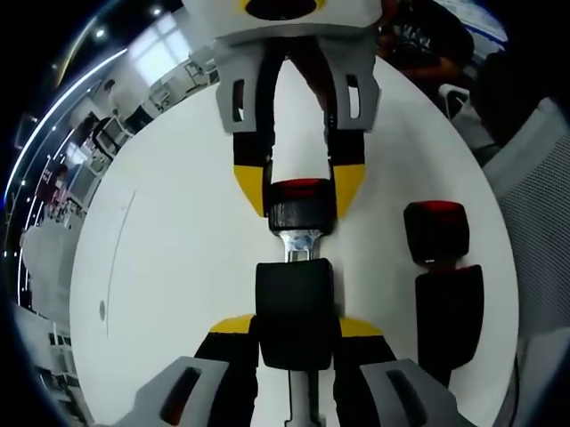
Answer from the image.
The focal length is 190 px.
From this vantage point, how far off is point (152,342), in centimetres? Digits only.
14.0
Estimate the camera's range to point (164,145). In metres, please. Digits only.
0.314
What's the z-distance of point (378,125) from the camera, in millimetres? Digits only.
188
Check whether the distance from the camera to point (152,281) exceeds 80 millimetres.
Yes.
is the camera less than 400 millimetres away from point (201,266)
Yes.
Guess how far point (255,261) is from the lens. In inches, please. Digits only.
6.1
